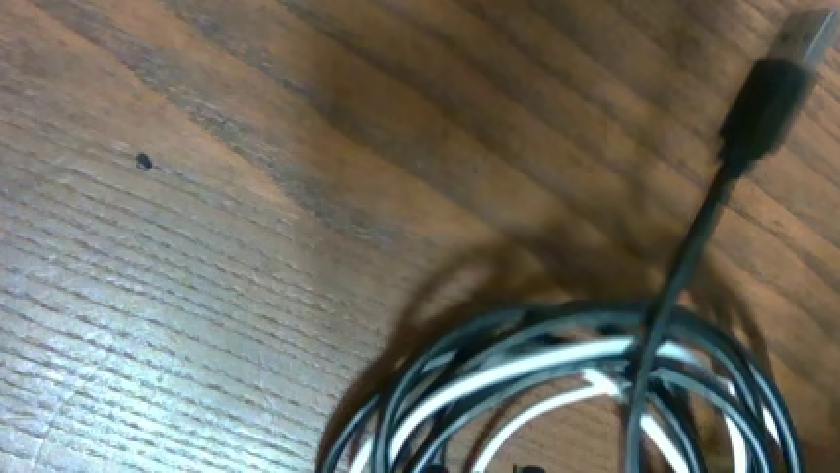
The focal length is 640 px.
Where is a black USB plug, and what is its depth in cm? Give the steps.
Position in the image: (768, 99)
Endpoints: (732, 170), (817, 10)
Size in the image = √((817 − 732)² + (170 − 10)²) = 181 px
Actual size ≈ 4.8 cm
Depth = focal length × actual size ÷ size in the image = 640 × 4.8 ÷ 181 = 17.0 cm
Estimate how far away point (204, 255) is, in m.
0.143
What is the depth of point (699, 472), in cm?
17.6
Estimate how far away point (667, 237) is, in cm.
17.2
